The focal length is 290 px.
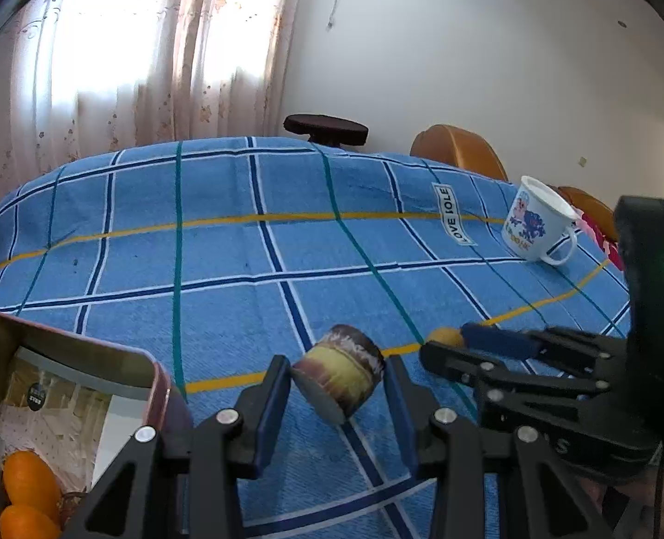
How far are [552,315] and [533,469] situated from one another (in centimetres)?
26.7

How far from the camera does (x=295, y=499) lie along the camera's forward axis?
94 millimetres

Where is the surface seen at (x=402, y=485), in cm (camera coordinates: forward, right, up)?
(10.4, 3.4, -10.4)

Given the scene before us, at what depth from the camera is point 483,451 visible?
2.34 inches

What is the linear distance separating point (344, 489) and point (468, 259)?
25.9 centimetres

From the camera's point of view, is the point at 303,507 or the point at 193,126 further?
the point at 193,126

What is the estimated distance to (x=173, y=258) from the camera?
201mm

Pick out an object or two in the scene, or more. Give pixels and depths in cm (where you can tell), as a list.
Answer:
- short banded fruit chunk [339, 378]: 10.0 cm
- open tin [67, 391]

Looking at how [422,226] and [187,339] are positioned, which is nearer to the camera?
[187,339]

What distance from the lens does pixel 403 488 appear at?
103 millimetres

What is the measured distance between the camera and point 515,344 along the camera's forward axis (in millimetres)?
148

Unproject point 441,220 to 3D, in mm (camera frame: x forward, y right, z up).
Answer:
(332, 137, 64)

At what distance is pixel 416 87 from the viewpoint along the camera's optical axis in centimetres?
188.8

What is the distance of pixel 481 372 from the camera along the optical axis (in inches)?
4.30

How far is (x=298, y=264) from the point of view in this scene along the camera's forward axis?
222 millimetres

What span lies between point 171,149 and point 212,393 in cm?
24.9

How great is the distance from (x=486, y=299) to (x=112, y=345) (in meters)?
0.28

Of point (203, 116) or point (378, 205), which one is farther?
point (203, 116)
